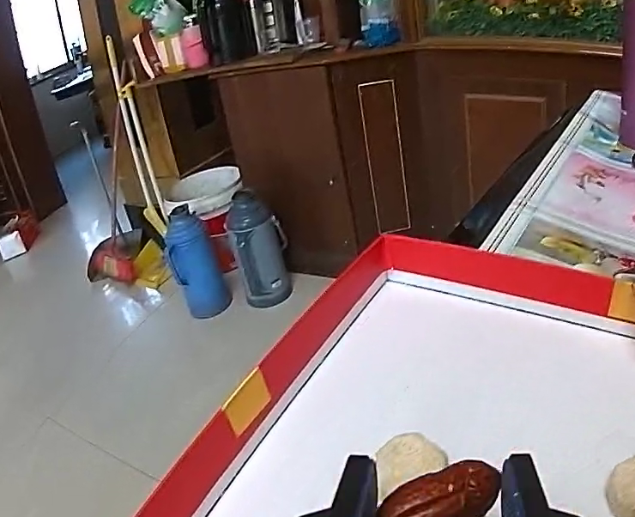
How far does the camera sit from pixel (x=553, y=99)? 121 centimeters.
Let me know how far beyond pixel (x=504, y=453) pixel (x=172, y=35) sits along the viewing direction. 146 centimeters.
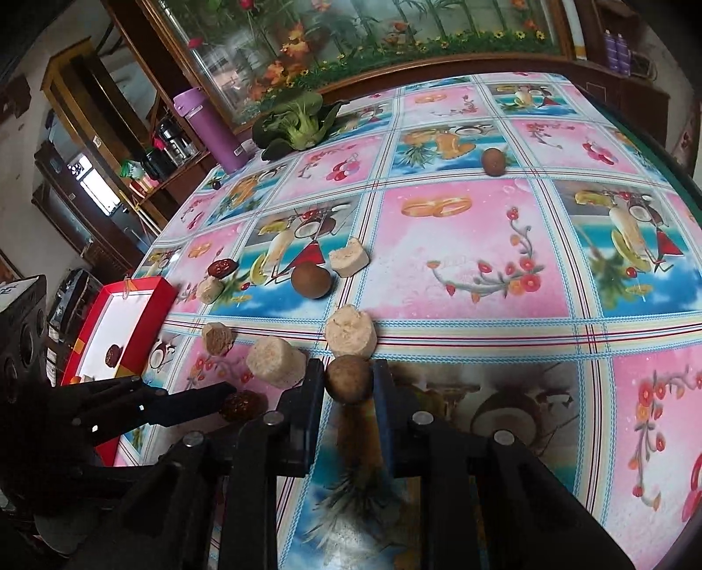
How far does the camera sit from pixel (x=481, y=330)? 12 centimeters.
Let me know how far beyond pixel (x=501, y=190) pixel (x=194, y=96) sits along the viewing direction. 18 centimeters.
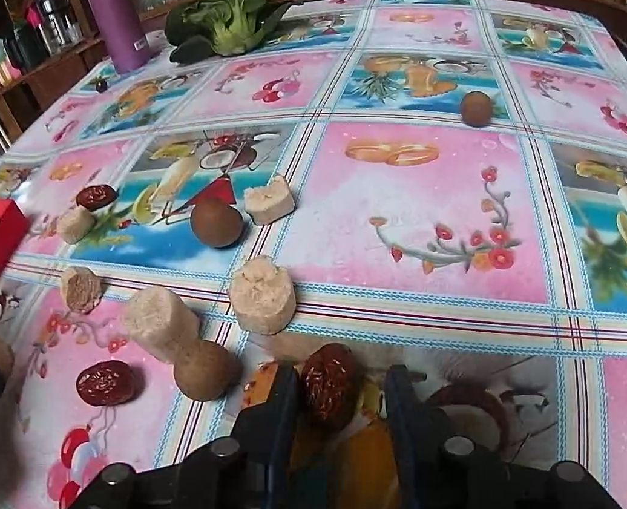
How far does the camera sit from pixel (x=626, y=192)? 16 centimeters.
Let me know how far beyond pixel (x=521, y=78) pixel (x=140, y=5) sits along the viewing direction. 87 centimeters.
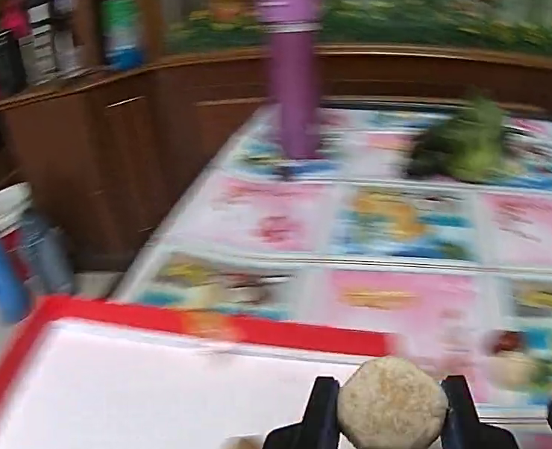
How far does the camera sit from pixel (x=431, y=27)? 125 centimeters.
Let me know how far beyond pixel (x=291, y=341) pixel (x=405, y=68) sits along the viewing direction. 95 centimeters.
